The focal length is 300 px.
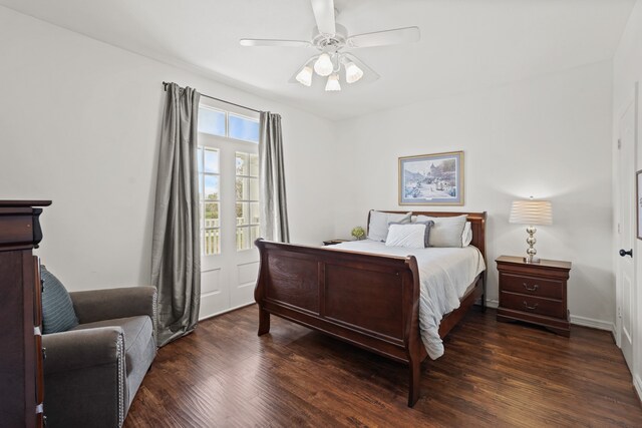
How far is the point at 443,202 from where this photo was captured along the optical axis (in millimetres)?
4039

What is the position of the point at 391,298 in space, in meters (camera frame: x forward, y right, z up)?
(2.08, 0.49, -0.59)

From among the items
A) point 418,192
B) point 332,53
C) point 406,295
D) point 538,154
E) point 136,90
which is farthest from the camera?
point 418,192

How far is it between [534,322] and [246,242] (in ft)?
10.9

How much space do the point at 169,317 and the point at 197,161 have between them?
5.23ft

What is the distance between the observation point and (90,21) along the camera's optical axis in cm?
233

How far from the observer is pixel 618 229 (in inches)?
108

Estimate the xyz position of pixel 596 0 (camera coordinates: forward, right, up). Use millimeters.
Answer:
(2105, 1944, 1509)

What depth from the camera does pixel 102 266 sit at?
2611 mm

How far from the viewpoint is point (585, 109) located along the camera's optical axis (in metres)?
3.12

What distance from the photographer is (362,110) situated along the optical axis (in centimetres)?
463

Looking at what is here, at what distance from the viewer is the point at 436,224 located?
3.63 m

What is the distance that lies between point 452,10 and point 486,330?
2.90 metres

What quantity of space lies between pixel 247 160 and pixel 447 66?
252 cm

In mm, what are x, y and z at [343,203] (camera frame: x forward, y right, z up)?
(5090, 385, 171)

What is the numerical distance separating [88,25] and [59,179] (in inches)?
49.4

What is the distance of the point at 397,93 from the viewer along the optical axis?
3.87 m

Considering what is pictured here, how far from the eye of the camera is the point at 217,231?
3479 millimetres

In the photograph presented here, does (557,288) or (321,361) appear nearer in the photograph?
(321,361)

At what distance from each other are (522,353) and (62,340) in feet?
10.8

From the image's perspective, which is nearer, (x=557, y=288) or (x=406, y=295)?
(x=406, y=295)

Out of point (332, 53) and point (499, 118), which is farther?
point (499, 118)

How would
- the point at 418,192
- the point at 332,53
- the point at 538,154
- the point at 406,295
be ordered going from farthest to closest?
the point at 418,192 > the point at 538,154 > the point at 332,53 > the point at 406,295
